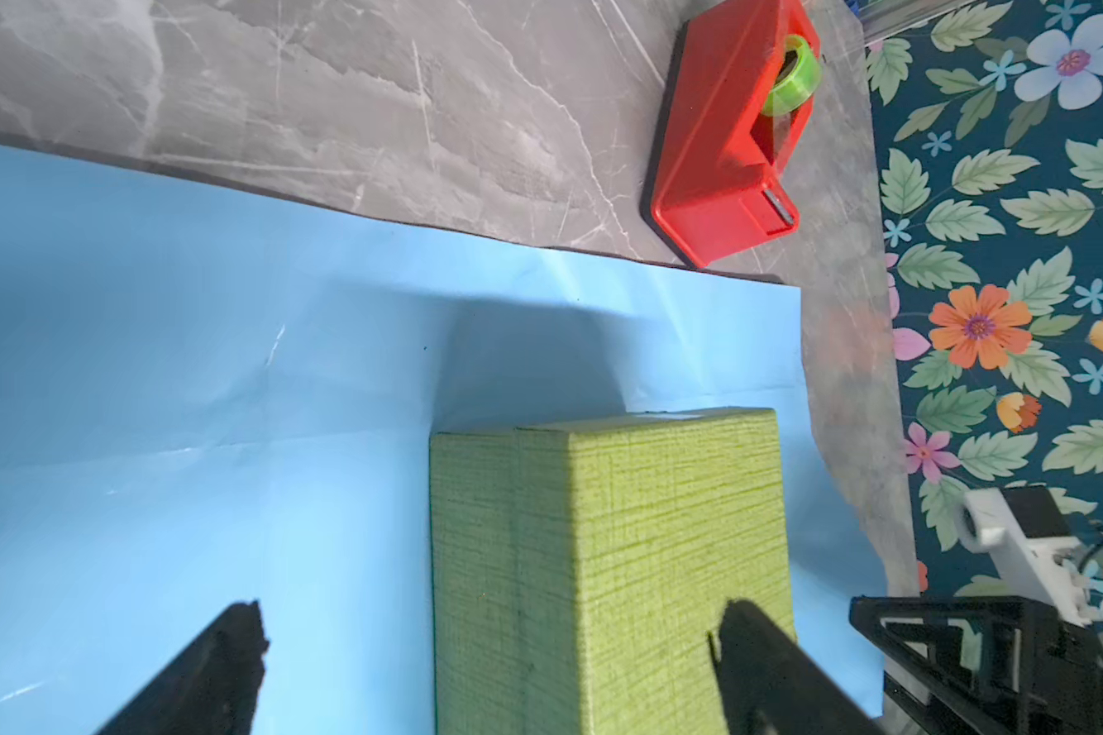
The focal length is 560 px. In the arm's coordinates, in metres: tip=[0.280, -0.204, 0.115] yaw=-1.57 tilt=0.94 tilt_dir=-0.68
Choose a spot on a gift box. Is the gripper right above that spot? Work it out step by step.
Gift box: at (637, 546)
Where the gripper would land: (270, 553)
Error right in the picture ≈ 0.081 m
Error up in the picture ≈ 0.001 m
Picture right, in the arm's axes = (cos(yaw), sin(yaw)) = (cos(-1.57), sin(-1.57)) = (0.001, -1.000)
Picture up, in the arm's axes = (-sin(yaw), cos(yaw)) = (1.000, 0.001)
Move = error right × picture right + error up × picture up = 0.081 × (0.001, -1.000) + 0.001 × (1.000, 0.001) = (0.001, -0.081) m
New position = tip + move = (0.280, -0.204) + (0.001, -0.081) = (0.281, -0.285) m
Distance to move = √(0.001² + (-0.081)²) = 0.081 m
Lined up (within 0.02 m)? 0.081 ≥ 0.02, so no
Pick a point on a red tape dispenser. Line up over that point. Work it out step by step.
Red tape dispenser: at (723, 116)
Where the gripper would land: (270, 553)
Error right in the picture ≈ 0.214 m
Error up in the picture ≈ 0.196 m
Picture right, in the arm's axes = (cos(yaw), sin(yaw)) = (cos(-1.57), sin(-1.57)) = (0.001, -1.000)
Picture up, in the arm's axes = (-sin(yaw), cos(yaw)) = (1.000, 0.001)
Move = error right × picture right + error up × picture up = 0.214 × (0.001, -1.000) + 0.196 × (1.000, 0.001) = (0.196, -0.214) m
New position = tip + move = (0.280, -0.204) + (0.196, -0.214) = (0.476, -0.418) m
Distance to move = √(0.196² + (-0.214)²) = 0.290 m
Already lined up (within 0.02 m)? 0.290 ≥ 0.02, so no
